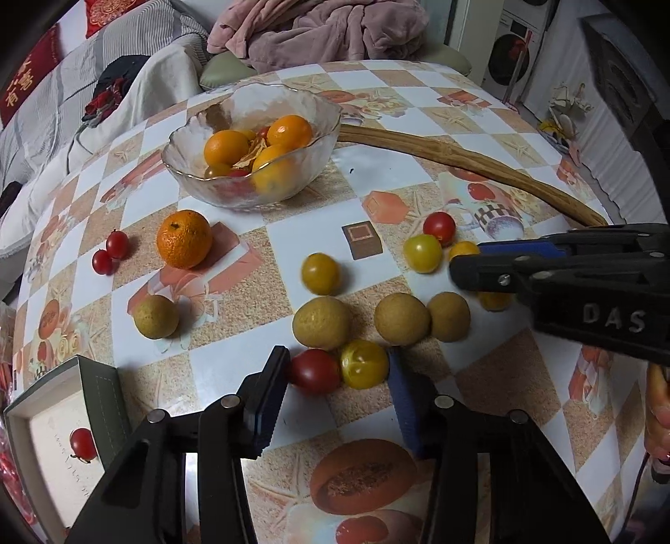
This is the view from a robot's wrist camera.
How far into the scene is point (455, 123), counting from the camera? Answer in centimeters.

23

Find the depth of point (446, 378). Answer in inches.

5

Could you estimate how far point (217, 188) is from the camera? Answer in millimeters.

126

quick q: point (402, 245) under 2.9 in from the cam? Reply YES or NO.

NO.

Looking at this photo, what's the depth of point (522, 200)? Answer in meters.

0.18

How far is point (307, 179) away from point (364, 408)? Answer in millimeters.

136

